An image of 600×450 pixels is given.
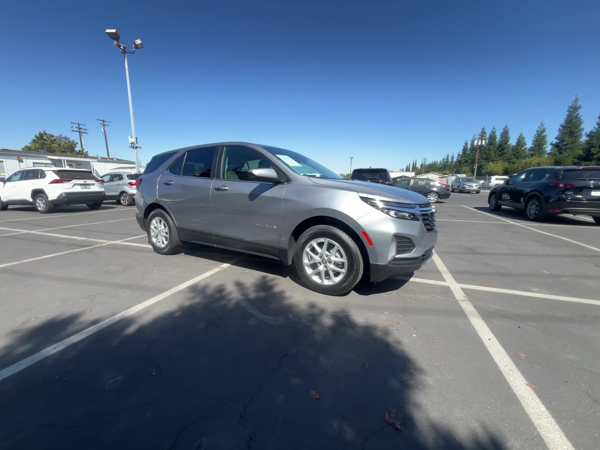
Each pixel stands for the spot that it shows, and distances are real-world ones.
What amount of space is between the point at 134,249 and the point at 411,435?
18.3 feet

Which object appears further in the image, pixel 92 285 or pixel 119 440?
pixel 92 285

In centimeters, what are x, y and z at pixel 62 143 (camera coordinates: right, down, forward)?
(-4338, -1479, 5250)

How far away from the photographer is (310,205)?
3451 mm

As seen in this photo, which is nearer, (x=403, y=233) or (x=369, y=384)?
(x=369, y=384)

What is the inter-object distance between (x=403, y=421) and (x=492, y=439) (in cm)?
50

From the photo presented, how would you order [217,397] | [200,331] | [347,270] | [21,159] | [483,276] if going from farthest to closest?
1. [21,159]
2. [483,276]
3. [347,270]
4. [200,331]
5. [217,397]

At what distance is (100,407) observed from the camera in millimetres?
1861

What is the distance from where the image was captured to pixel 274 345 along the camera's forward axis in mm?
2539

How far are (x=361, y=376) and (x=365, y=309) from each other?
1077 millimetres

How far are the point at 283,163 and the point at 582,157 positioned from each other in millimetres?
64991

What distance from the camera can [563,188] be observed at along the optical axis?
8234 millimetres

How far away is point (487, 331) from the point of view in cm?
282

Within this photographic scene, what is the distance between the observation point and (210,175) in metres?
4.44

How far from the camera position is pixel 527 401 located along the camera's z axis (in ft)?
6.45

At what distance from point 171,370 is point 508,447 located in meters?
2.25

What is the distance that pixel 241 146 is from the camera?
167 inches

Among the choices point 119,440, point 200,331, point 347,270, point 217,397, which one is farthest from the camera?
point 347,270

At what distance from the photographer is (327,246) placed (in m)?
3.43

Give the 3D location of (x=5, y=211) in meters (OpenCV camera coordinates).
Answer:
(-12.55, -0.58, 12.26)

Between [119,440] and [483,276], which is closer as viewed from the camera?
[119,440]

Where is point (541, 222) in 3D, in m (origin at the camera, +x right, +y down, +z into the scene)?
(7.77, -0.08, 9.25)

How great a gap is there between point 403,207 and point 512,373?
176 cm
